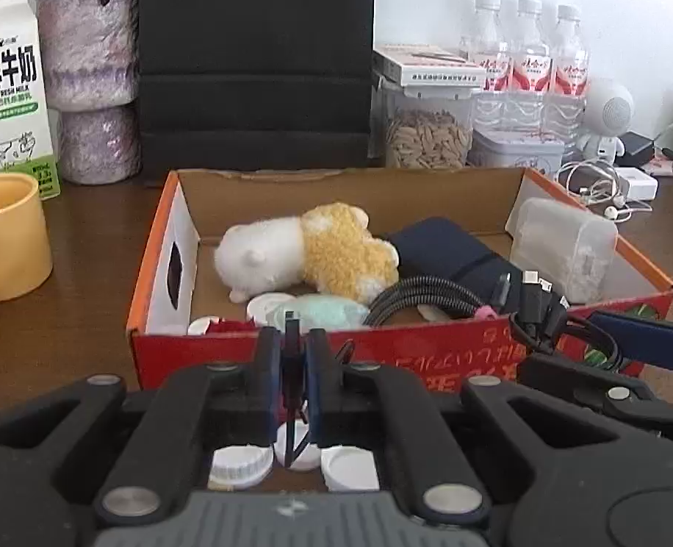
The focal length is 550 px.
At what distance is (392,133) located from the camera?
23.55 inches

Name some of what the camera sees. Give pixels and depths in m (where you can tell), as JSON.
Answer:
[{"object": "braided cable", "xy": [425, 296]}, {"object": "dark pouch", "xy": [451, 252], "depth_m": 0.403}, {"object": "plush toy", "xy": [308, 256], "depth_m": 0.396}, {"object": "clear plastic container", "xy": [565, 245]}]

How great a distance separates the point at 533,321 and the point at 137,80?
1.658 ft

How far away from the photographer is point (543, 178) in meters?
0.468

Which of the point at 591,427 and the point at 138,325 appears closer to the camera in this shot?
the point at 591,427

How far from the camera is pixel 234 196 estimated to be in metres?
0.460

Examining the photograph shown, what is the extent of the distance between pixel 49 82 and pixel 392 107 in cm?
38.4

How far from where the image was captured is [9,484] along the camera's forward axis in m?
0.057

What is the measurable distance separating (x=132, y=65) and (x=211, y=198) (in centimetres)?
21.8

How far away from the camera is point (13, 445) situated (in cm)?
7.3

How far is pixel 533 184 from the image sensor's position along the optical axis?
485 mm

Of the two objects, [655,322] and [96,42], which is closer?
[655,322]

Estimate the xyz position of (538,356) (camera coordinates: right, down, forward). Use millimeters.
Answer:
(78, 33, 201)

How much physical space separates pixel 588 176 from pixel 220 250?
51.1 cm

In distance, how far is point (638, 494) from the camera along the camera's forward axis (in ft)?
0.193

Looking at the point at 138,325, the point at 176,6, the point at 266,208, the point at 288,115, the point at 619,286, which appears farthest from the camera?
the point at 288,115

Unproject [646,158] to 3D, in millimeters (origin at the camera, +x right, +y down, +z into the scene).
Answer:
(474, -158, 723)

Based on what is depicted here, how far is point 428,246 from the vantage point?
40.9cm
